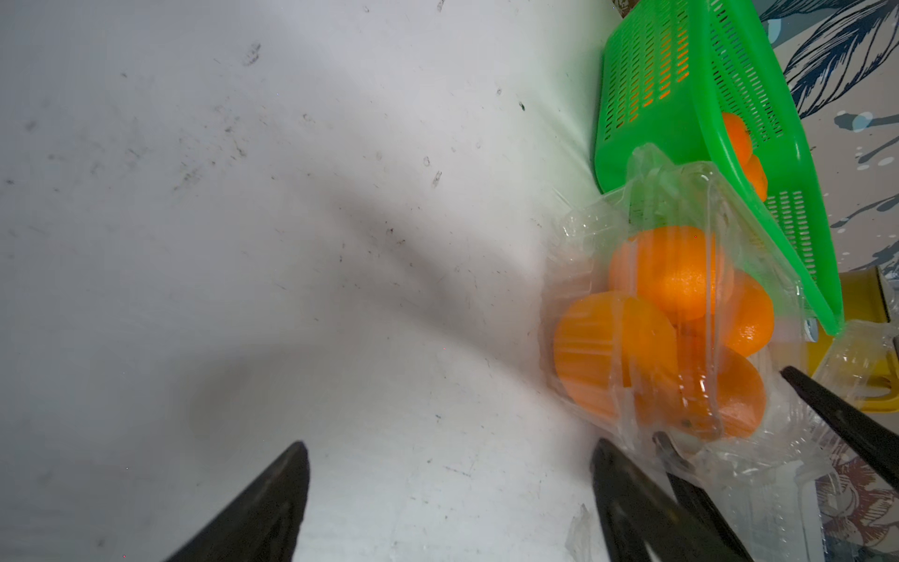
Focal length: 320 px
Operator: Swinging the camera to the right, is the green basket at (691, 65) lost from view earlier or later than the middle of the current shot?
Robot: Later
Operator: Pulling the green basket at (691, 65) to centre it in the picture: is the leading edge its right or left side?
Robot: Left
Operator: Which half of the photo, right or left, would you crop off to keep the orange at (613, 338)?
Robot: Left
